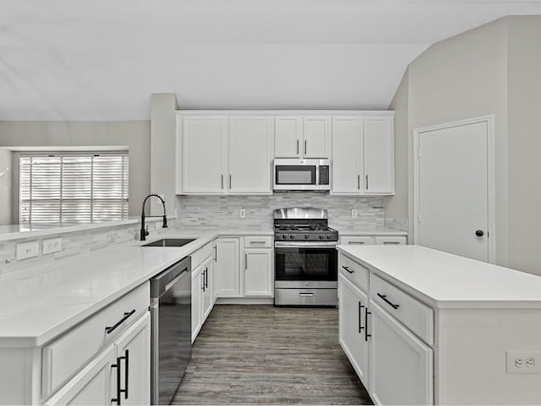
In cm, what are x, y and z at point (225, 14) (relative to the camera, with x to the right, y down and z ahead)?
(-46, -192, 340)

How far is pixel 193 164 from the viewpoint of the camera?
4574mm

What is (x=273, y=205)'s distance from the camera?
4951mm

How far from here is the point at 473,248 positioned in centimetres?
361

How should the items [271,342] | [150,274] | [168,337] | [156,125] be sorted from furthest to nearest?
[156,125] > [271,342] > [168,337] > [150,274]

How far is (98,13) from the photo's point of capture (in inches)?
133

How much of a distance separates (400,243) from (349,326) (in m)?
2.19

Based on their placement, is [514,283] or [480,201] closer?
[514,283]

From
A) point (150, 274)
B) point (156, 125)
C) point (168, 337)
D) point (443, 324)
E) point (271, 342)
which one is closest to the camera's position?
point (443, 324)

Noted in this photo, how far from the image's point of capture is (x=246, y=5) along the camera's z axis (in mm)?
3256

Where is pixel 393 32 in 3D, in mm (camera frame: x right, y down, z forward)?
(1361, -1892, 3742)

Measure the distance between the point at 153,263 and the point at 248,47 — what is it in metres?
3.09

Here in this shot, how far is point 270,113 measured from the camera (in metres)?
4.60

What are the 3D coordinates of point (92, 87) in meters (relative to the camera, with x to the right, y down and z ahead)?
(-2.40, -1.56, 4.46)

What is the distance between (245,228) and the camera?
481cm

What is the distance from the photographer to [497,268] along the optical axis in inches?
70.5

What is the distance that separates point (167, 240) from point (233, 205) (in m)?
1.65

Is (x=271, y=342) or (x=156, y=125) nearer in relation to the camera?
(x=271, y=342)

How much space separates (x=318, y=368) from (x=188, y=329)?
103cm

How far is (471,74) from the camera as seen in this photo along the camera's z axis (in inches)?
141

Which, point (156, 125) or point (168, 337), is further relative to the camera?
point (156, 125)

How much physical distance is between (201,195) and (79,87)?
217 cm

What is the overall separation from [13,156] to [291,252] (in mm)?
4772
